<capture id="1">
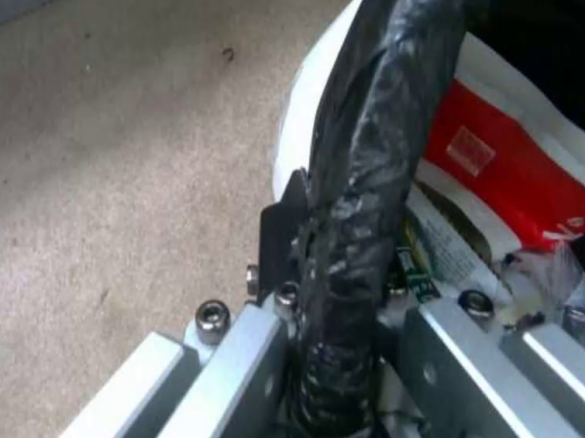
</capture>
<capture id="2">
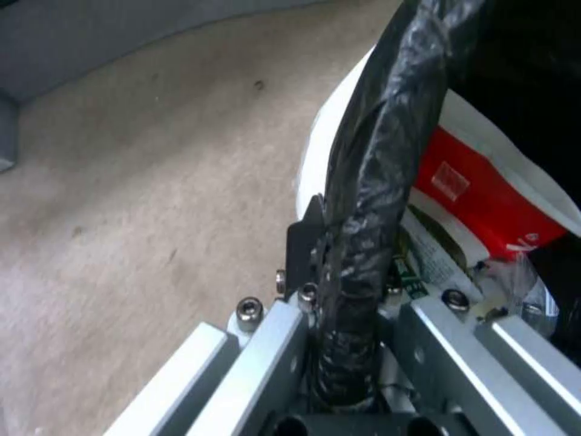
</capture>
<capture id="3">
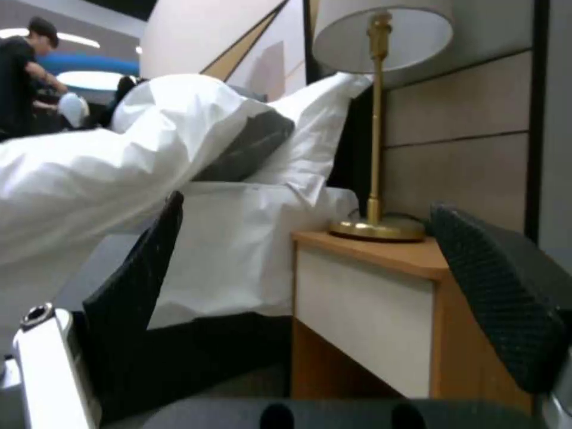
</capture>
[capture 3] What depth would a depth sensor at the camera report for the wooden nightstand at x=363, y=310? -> Roughly 50.5 centimetres from the viewpoint.
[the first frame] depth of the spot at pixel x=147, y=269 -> Maybe 41.6 centimetres.
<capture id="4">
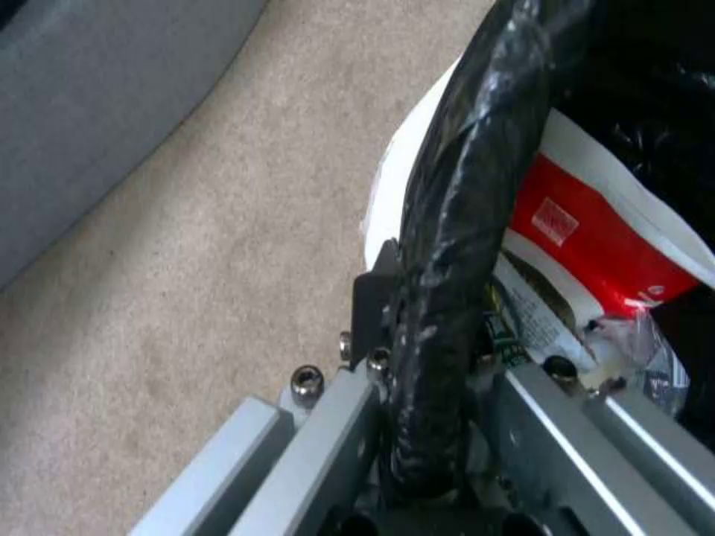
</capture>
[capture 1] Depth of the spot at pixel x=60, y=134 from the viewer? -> Roughly 46.5 centimetres.
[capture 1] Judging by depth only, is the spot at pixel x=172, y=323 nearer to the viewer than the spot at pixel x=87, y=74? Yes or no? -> yes
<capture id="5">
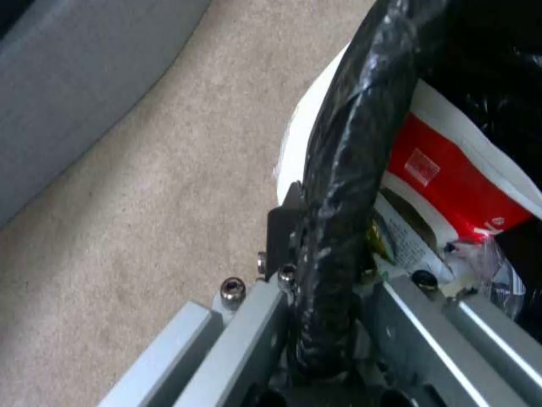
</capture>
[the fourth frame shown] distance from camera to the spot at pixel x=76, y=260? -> Somewhere near 46.2 centimetres.
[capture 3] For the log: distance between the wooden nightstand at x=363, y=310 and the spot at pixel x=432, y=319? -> The distance is about 13.1 centimetres.
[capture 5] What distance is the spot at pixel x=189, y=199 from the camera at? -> The depth is 42.1 centimetres.
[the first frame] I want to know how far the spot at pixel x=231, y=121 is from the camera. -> Approximately 45.3 centimetres.
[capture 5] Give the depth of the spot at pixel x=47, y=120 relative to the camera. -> Roughly 40.5 centimetres from the viewpoint.
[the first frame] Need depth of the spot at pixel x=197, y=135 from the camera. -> About 45.2 centimetres.
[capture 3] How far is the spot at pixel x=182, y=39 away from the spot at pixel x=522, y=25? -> It comes to 230.0 centimetres.
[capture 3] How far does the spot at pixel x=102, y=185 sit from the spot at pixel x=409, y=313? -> Around 49.1 centimetres, point to point.
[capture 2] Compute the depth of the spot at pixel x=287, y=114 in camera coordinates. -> Around 50.2 centimetres.
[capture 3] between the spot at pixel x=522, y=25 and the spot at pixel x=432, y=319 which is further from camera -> Farther: the spot at pixel x=522, y=25
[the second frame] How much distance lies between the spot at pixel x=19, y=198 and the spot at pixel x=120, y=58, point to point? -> Straight line: 26.9 centimetres.
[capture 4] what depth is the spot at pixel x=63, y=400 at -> Around 41.4 centimetres.
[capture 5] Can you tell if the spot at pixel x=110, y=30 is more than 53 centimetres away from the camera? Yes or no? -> no
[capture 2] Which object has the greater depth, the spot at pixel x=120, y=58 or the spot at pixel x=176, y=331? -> The spot at pixel x=120, y=58 is further away.
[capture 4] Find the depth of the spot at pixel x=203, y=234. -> It's about 43.4 centimetres away.
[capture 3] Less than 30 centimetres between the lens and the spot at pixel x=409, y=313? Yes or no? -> no
